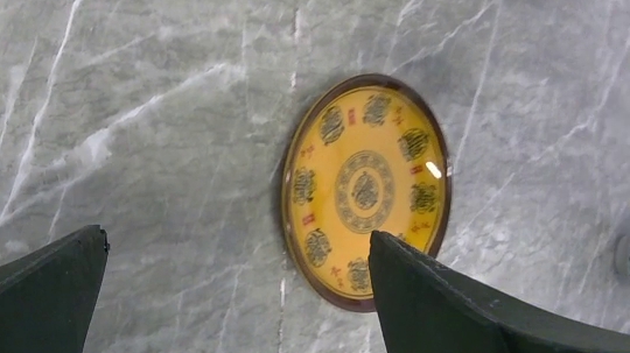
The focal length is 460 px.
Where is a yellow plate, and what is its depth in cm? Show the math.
Pixel: (366, 164)
Endpoints: (365, 75), (365, 310)
Size in pixels = 310 - 75 = 235 px
Actual size: about 14.9 cm
Depth = focal length * actual size / size in pixels = 460 * 14.9 / 235 = 29.2 cm
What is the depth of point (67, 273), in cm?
11.9
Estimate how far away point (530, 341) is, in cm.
6.3
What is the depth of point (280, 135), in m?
0.269
